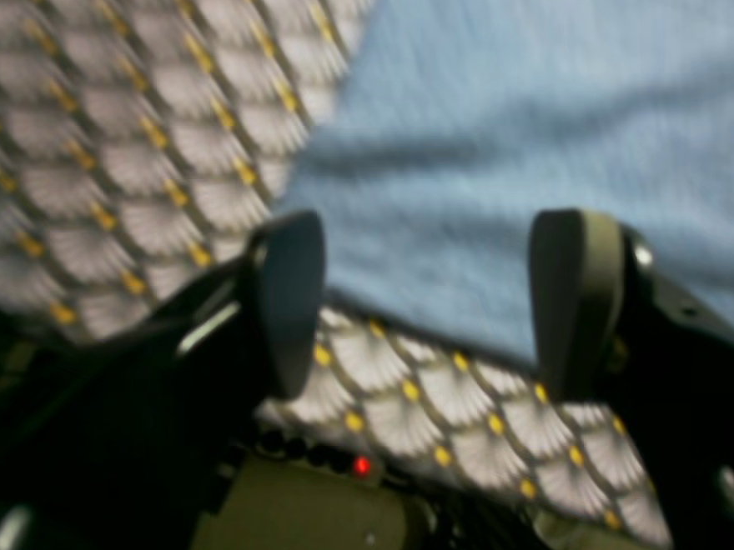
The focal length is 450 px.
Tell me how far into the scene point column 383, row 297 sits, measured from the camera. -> I'd say 7.8 in.
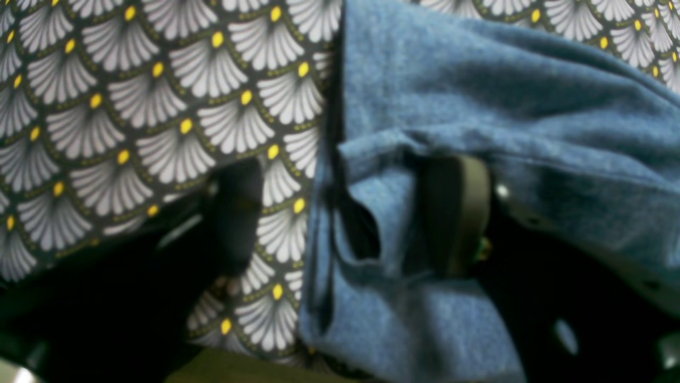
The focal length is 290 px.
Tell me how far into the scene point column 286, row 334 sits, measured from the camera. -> I'd say 5.0 in.
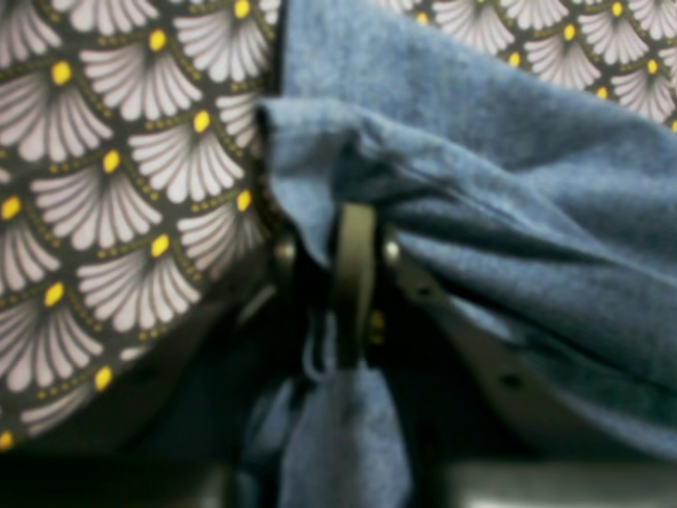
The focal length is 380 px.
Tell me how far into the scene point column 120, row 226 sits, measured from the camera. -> I'd say 3.8 in.
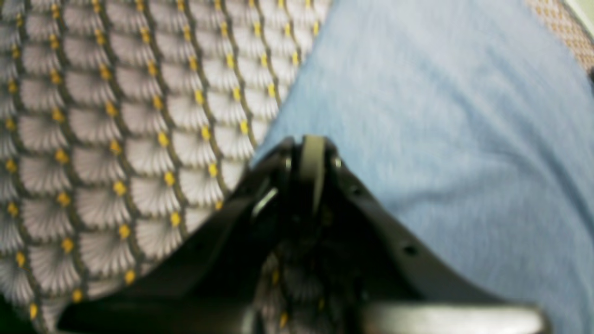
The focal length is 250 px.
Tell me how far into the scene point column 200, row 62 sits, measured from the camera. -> I'd say 7.7 in.
